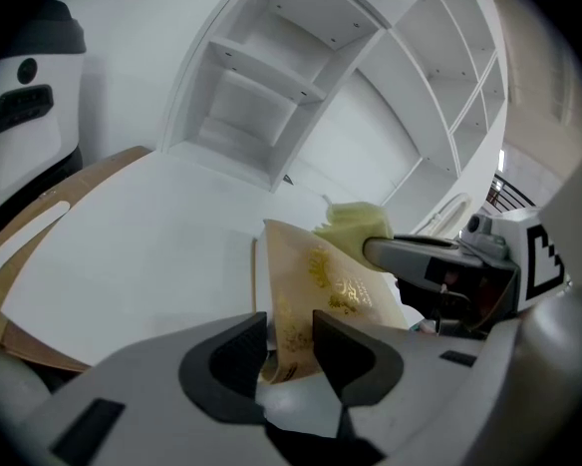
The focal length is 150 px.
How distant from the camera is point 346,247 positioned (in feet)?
0.505

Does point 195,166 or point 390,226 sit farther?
point 195,166

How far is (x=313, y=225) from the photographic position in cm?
37.7

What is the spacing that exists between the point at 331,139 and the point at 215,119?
427 millimetres

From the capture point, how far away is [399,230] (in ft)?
2.352

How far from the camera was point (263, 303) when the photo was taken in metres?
0.126

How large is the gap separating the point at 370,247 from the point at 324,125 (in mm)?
562

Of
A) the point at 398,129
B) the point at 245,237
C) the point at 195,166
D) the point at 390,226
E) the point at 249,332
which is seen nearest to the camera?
the point at 249,332

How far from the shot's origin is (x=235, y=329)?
66mm

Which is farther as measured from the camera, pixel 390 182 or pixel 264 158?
pixel 390 182

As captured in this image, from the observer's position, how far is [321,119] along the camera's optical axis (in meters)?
0.484

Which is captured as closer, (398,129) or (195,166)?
(195,166)

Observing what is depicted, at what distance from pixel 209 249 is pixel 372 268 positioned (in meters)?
0.178

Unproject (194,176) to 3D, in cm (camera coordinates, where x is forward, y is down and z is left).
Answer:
(24.6, -11.0, 18.0)

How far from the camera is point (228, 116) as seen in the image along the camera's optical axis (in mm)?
407

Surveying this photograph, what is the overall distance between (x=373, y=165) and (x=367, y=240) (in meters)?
0.695

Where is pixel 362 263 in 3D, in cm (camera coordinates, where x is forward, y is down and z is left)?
(14.9, 3.2, -7.5)

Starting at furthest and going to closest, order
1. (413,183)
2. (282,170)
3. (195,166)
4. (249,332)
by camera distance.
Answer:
(413,183), (282,170), (195,166), (249,332)

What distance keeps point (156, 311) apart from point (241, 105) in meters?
0.572

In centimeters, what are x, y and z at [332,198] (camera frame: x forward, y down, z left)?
(71.5, -17.1, -20.1)

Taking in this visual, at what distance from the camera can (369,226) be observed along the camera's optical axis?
0.437 feet

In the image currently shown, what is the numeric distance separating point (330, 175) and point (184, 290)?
66.9cm

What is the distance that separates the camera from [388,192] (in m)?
0.780
